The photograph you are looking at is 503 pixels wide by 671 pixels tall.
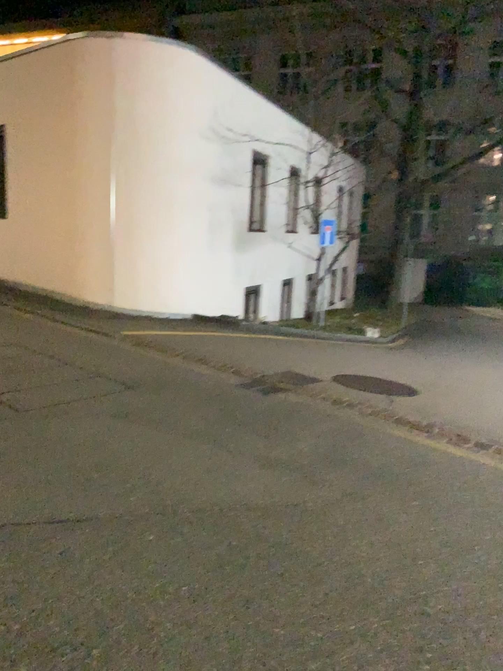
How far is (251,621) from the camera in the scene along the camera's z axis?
91.7 inches

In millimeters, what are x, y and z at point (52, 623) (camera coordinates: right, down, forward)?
(-786, 1172, 2209)

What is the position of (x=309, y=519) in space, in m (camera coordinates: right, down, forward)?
(0.34, 1.11, 3.23)

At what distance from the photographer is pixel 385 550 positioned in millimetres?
2973

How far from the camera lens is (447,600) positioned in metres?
2.61

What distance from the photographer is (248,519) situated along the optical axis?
3.17 m

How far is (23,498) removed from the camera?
10.3 feet

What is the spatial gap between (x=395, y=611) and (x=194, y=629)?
91 cm

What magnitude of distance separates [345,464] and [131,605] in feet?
6.89

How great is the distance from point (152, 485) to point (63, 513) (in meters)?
0.60

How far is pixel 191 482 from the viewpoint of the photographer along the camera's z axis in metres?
3.55

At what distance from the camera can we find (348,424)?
4918 millimetres

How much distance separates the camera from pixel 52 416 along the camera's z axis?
4.38m

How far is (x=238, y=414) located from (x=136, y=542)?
7.18 feet

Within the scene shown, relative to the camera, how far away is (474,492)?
3793 millimetres

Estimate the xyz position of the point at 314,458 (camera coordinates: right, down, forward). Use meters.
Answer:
(0.47, 0.96, 4.11)
